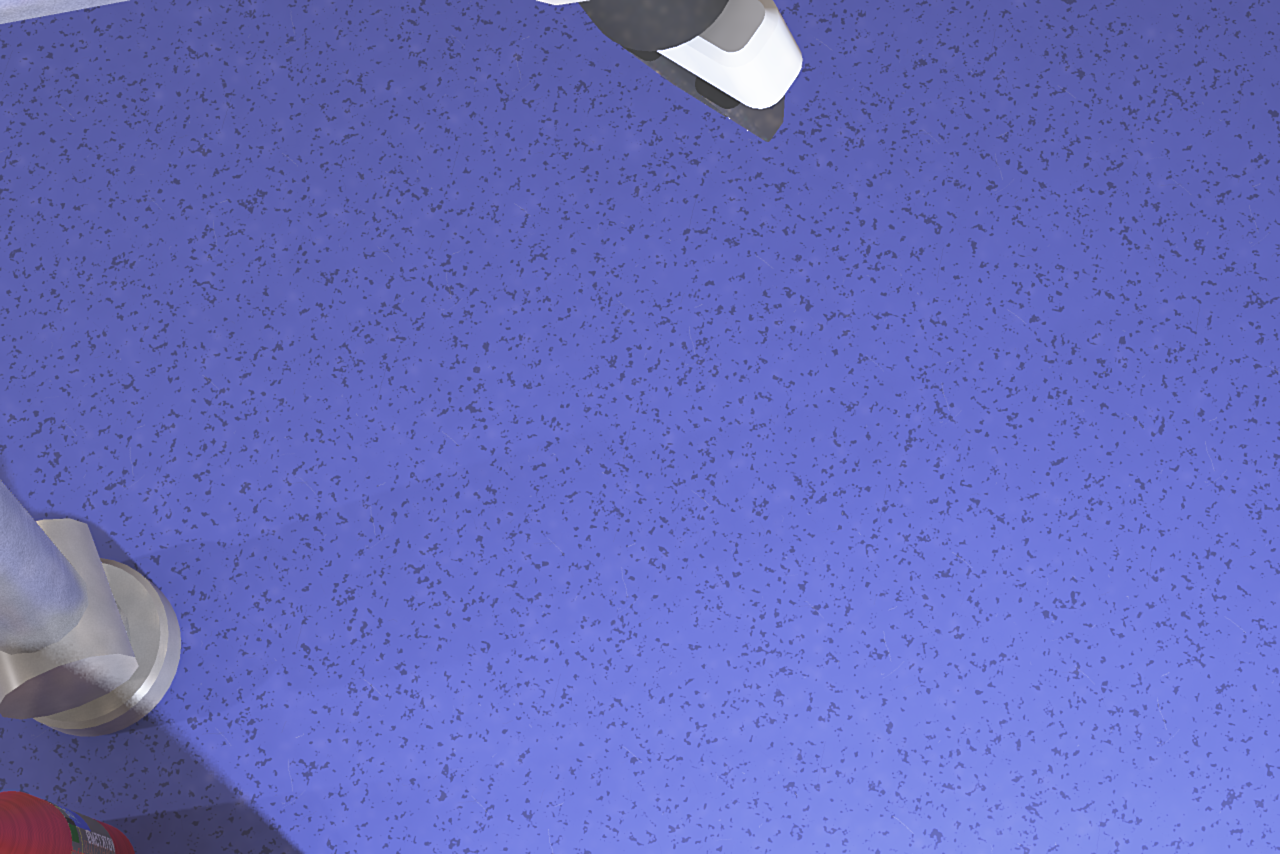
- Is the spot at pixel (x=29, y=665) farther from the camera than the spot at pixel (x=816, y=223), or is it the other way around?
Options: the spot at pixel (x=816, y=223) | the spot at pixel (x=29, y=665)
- the spot at pixel (x=816, y=223)
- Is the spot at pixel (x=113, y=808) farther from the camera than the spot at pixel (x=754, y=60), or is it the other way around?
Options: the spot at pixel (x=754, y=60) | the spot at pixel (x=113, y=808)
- the spot at pixel (x=113, y=808)
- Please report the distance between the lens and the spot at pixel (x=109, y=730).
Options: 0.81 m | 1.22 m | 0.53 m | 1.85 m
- 1.22 m
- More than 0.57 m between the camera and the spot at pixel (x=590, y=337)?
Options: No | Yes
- Yes
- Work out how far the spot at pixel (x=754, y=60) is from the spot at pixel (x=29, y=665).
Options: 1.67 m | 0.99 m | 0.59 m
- 0.59 m
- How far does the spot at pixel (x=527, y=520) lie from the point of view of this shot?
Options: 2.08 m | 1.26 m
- 1.26 m
